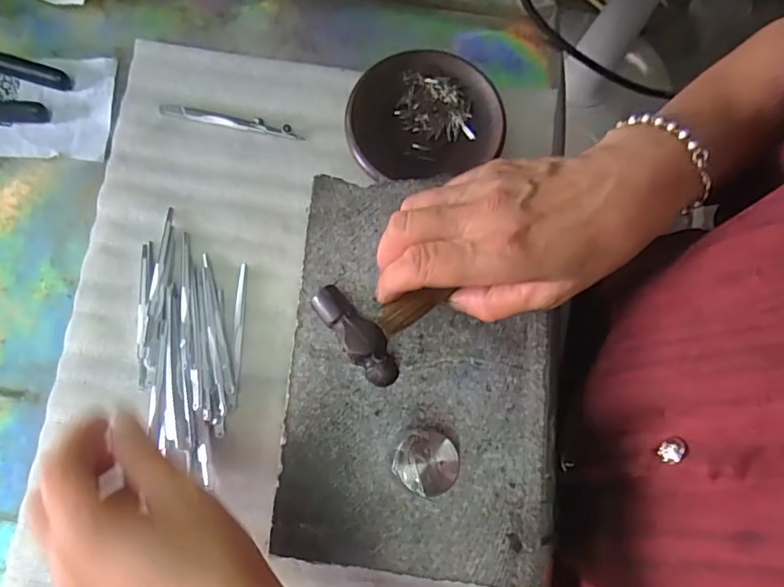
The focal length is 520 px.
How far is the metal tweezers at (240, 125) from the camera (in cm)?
38.4
